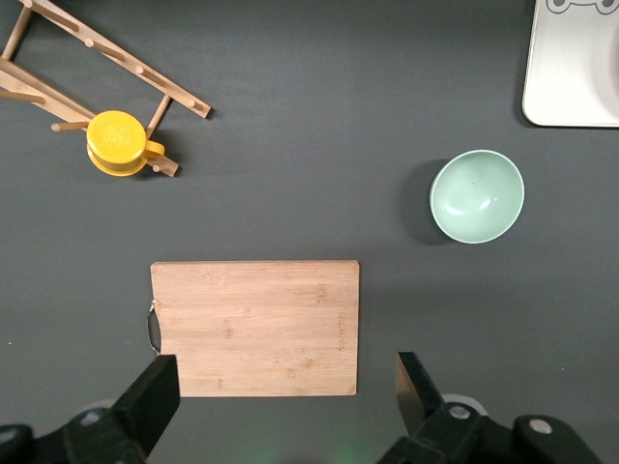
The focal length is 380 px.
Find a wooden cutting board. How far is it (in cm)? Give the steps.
Pixel: (250, 328)
Endpoints: (159, 329), (357, 327)
Size in pixels = sqrt((357 - 159)**2 + (329 - 327)**2) = 198 px
Actual size ~ 32.7 cm
Distance from the camera = focal length * actual size / size in pixels = 380 * 32.7 / 198 = 62.8 cm
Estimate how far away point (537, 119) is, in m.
0.556
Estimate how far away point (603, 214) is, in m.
0.594
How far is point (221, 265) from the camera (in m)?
0.593
